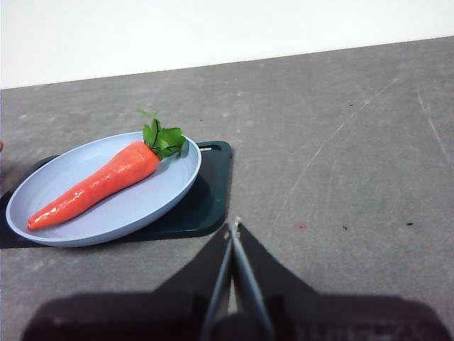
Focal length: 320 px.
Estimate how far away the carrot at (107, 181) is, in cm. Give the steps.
True span ≈ 15.8 cm
Edges: (55, 224), (174, 128)
Apparent span = √((174 - 55)² + (224 - 128)²) = 153 px
Depth = focal length · true span / apparent span = 320 · 15.8 / 153 = 33.0 cm
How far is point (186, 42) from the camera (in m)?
0.707
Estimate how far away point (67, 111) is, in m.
0.606
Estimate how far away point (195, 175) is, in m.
0.312
